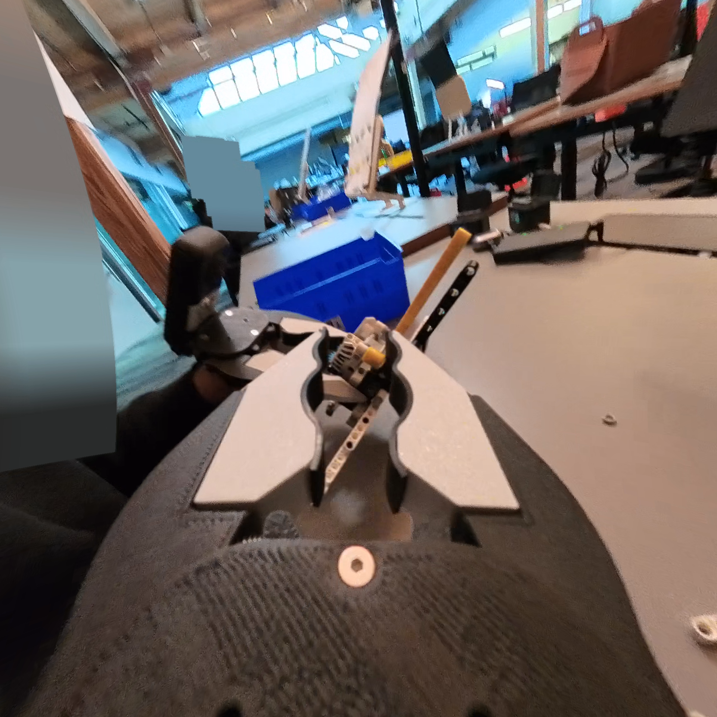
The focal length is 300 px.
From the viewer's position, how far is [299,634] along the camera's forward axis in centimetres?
4.3

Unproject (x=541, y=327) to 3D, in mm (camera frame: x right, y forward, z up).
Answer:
(215, 355, 36)

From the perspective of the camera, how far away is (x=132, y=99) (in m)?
4.50

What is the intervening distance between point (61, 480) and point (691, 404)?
0.50 meters

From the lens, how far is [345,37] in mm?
4918

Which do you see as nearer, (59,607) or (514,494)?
(514,494)

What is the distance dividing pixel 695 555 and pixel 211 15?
6744mm

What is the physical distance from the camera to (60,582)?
0.675ft

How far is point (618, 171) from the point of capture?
2836mm

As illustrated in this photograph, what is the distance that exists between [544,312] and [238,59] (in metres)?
6.51

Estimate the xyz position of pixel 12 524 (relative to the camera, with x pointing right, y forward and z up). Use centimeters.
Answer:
(-23.4, 20.3, -11.2)

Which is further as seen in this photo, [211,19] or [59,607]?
[211,19]

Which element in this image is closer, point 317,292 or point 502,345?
point 502,345

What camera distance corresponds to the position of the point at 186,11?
4.15m

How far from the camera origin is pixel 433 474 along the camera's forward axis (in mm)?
69

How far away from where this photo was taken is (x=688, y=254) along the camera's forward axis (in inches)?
14.73

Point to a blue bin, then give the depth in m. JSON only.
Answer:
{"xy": [334, 283], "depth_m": 0.445}

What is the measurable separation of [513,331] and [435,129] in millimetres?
4840
